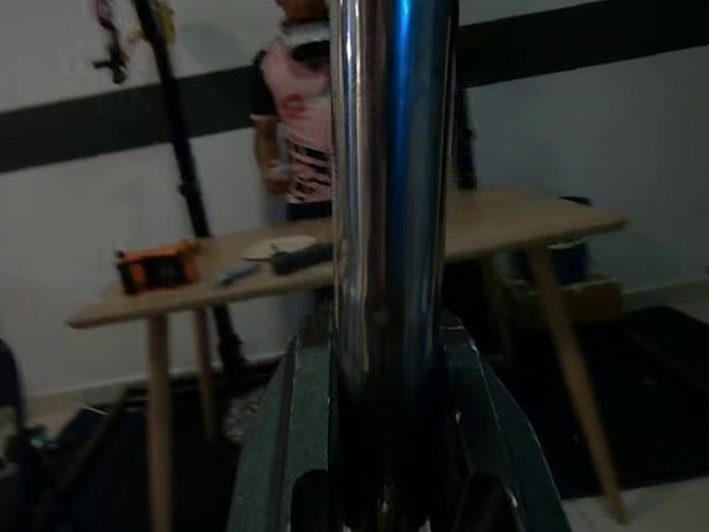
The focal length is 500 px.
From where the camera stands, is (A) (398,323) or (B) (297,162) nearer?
(A) (398,323)

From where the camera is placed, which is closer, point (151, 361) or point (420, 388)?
point (420, 388)

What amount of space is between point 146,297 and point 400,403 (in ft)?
3.172

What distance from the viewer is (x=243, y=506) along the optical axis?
6.1 cm

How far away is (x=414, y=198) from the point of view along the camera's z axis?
0.218 feet

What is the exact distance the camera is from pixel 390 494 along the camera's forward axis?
0.263 ft

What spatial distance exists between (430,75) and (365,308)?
0.033m

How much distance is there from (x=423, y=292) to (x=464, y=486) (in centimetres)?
2.6

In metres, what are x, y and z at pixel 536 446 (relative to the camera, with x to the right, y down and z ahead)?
(0.025, 0.025, 0.069)

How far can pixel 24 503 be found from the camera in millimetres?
884

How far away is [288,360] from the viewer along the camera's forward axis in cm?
8.1

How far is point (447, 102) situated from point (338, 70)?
16mm

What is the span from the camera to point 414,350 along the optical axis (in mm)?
73

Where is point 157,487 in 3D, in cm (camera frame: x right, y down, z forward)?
(-41.8, 47.0, 103.2)

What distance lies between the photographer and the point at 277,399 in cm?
7.4

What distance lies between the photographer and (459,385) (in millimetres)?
76

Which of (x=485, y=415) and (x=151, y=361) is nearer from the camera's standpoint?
(x=485, y=415)
